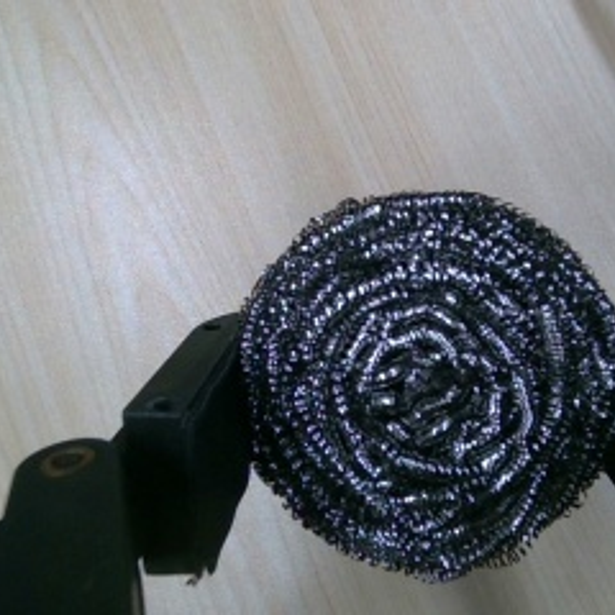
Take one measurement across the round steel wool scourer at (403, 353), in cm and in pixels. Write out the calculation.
Actual size ≈ 5.0 cm
Endpoints: (294, 244), (562, 512)
Size in the image = √((562 − 294)² + (512 − 244)²) = 379 px
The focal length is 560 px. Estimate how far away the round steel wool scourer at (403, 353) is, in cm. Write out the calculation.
Distance from the camera = focal length × actual size ÷ size in the image = 560 × 5.0 ÷ 379 = 7.4 cm
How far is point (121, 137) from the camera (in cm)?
16.5
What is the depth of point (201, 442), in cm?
6.7
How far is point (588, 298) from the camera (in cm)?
7.1
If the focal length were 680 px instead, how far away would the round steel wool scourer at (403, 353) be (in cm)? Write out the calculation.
Distance from the camera = focal length × actual size ÷ size in the image = 680 × 5.0 ÷ 379 = 9.0 cm
